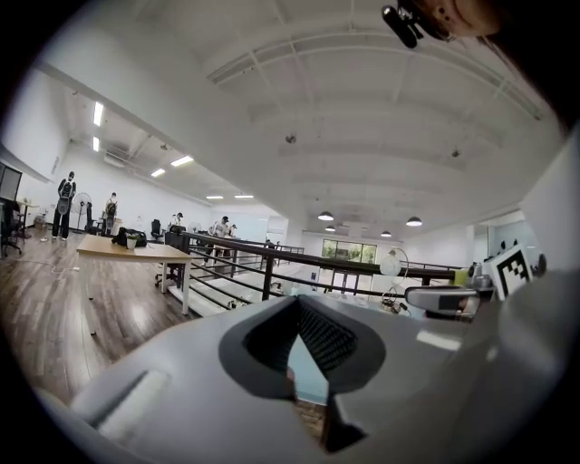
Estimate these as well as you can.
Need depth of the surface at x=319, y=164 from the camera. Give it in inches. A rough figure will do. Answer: 144 in.
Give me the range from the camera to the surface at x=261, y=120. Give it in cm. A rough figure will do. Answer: 235 cm.
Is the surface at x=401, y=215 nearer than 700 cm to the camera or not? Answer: Yes.
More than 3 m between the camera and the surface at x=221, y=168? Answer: No.
